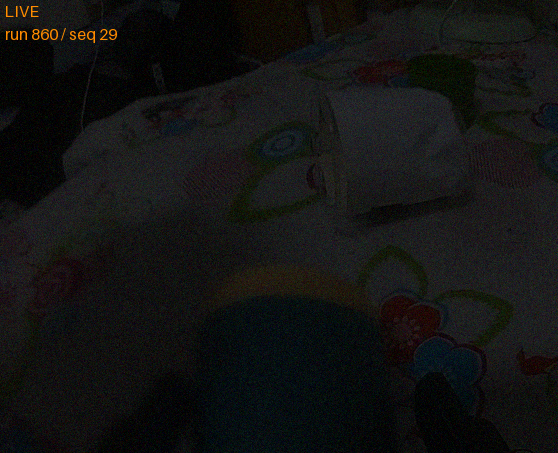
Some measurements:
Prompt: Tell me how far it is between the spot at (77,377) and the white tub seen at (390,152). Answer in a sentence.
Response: Measured in 3D, the distance from the spot at (77,377) to the white tub seen at (390,152) is 19.9 cm.

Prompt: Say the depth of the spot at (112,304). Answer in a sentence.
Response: Measured from the camera, the spot at (112,304) is 22.4 cm away.

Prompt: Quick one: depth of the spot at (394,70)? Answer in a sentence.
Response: From where the picture was taken, the spot at (394,70) is about 37.4 cm away.

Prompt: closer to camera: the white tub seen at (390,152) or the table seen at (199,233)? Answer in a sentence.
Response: Of the white tub seen at (390,152) and the table seen at (199,233), nearest the camera position is the white tub.

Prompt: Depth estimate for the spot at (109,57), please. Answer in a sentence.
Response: Looking through the camera, the spot at (109,57) is about 105.2 cm away.

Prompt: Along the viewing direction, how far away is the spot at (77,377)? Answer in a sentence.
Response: The estimated depth of the spot at (77,377) from the camera is 19.0 cm.

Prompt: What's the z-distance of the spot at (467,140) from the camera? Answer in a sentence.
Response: From where the picture was taken, the spot at (467,140) is about 26.3 cm away.

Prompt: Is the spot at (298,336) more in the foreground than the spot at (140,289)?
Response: Yes

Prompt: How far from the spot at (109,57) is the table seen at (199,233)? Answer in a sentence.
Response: From the table seen at (199,233) to the spot at (109,57) it is 105.0 cm.

